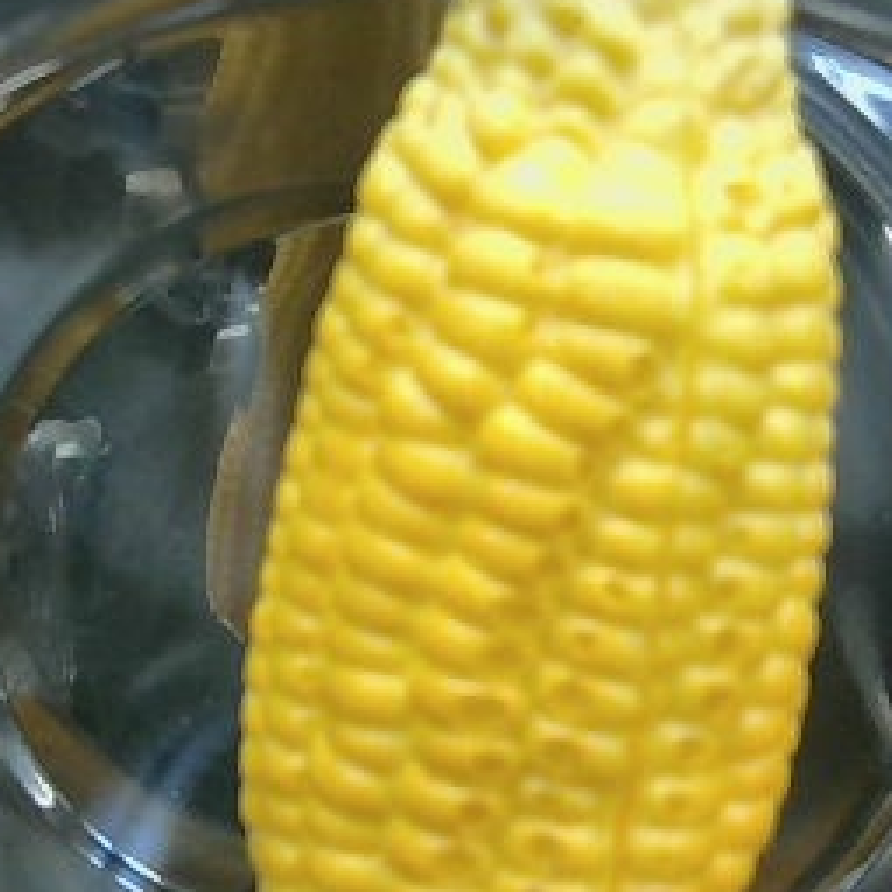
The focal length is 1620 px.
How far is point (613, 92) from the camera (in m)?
0.112
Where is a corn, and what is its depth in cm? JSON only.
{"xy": [564, 568], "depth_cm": 11.4}
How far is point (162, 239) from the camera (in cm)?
22.4
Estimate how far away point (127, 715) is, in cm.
26.4
